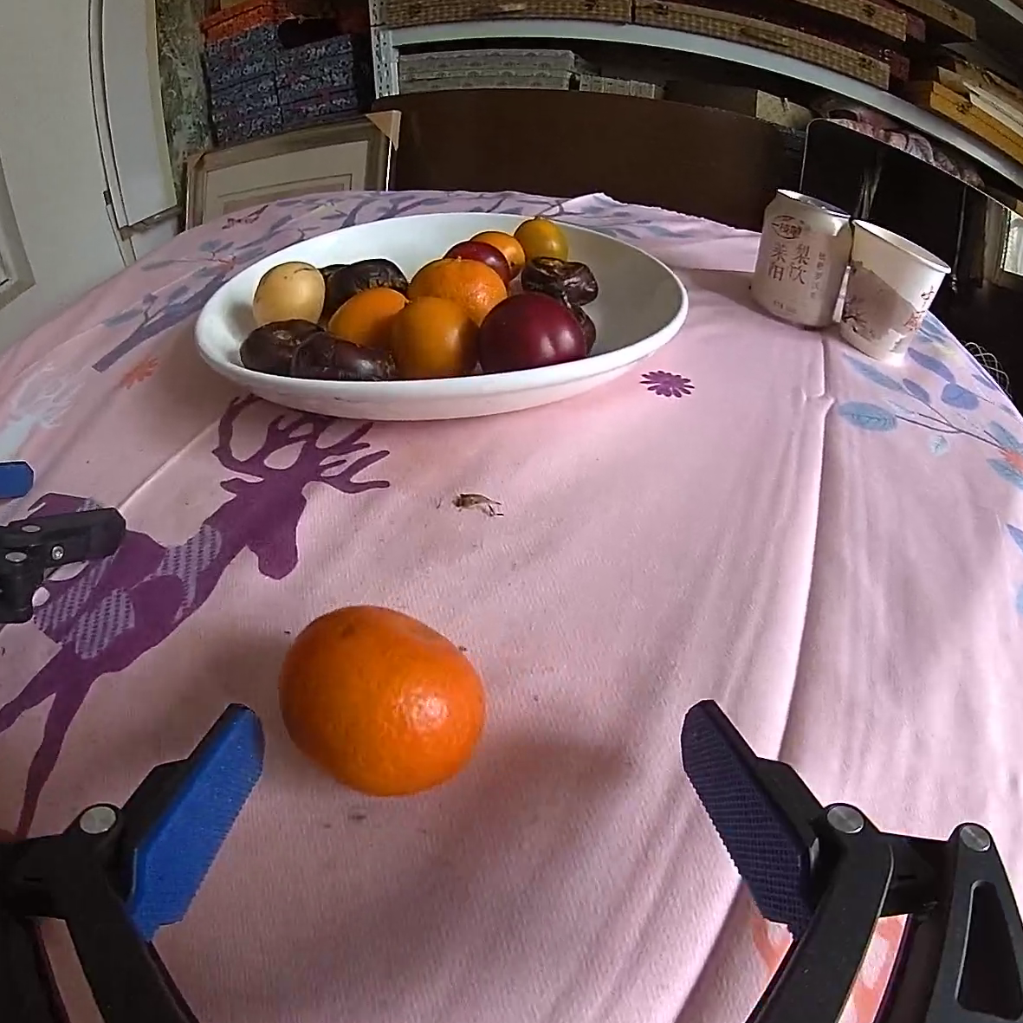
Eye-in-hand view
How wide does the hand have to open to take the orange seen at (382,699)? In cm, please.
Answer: 4.6
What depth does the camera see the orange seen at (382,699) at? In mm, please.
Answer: 102
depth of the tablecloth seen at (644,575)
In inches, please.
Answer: 6.4
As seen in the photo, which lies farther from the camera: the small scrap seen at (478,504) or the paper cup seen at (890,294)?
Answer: paper cup
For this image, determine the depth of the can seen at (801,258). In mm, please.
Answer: 258
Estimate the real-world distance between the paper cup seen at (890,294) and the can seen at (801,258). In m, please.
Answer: 0.065
